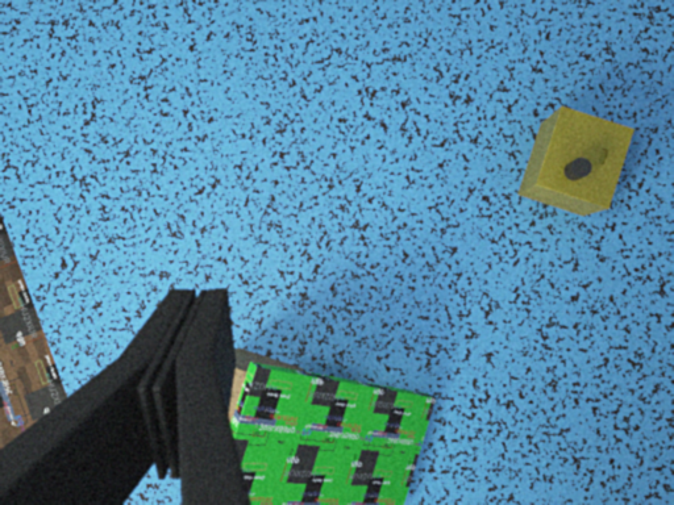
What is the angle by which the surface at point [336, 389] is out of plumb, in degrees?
55
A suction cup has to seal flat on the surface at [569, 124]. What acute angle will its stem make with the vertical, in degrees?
0
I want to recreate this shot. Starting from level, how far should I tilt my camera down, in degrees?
86
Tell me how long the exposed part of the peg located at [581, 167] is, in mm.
12
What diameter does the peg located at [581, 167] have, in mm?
14
